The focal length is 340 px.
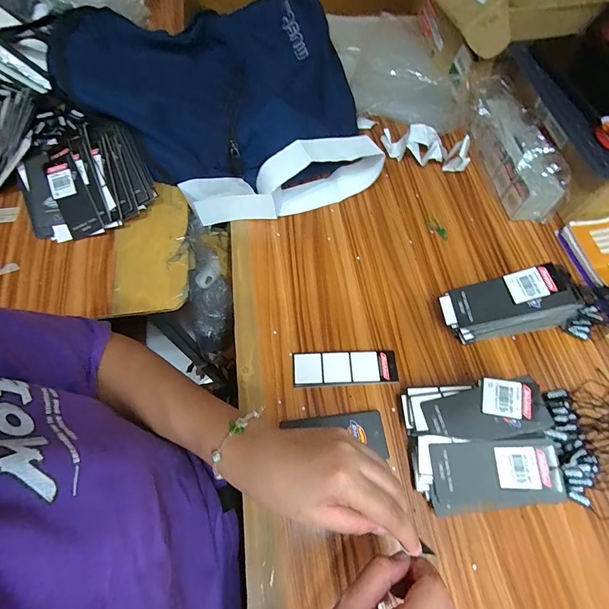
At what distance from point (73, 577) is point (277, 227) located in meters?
0.406

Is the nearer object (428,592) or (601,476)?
(428,592)

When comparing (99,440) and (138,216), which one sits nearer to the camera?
(99,440)

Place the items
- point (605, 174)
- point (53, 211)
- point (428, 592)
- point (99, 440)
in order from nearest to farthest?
1. point (428, 592)
2. point (99, 440)
3. point (605, 174)
4. point (53, 211)

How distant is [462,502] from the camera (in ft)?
1.062

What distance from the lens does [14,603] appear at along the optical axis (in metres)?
0.163

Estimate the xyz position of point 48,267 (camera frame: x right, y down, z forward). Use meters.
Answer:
(-0.337, -0.048, 0.452)

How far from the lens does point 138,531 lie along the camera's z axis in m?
0.231

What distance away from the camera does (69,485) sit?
199mm

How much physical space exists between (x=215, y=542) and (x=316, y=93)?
2.000 feet

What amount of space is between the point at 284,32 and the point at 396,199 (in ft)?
1.058

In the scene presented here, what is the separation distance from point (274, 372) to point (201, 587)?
7.86 inches

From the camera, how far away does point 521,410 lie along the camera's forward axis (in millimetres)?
329

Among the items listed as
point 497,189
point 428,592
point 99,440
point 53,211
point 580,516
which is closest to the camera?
point 428,592

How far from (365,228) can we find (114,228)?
13.78 inches

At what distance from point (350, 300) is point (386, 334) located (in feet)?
0.204

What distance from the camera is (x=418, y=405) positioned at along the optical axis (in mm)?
364

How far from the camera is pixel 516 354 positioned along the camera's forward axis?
415 mm

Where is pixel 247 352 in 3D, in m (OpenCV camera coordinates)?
(-0.068, 0.057, 0.409)

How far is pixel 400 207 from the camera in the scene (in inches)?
20.19

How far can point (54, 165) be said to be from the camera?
0.458m

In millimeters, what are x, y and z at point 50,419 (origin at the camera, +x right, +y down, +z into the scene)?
(-160, 73, 216)

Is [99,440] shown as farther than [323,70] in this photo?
No
